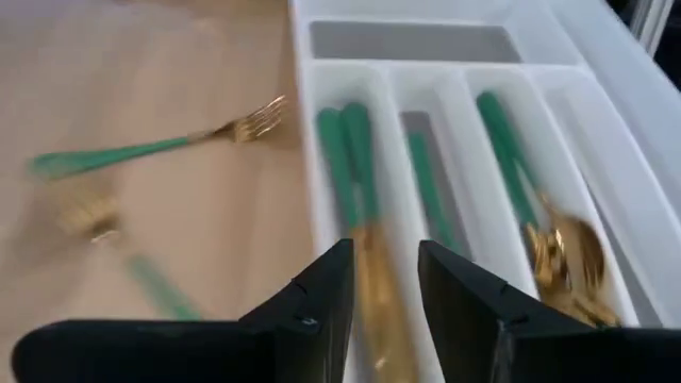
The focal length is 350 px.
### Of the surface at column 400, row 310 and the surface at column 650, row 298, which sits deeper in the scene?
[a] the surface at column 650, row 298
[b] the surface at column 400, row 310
[a] the surface at column 650, row 298

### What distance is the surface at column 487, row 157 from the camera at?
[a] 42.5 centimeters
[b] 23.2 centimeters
[b] 23.2 centimeters

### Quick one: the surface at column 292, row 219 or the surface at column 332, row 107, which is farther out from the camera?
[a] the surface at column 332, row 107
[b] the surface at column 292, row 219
[a] the surface at column 332, row 107

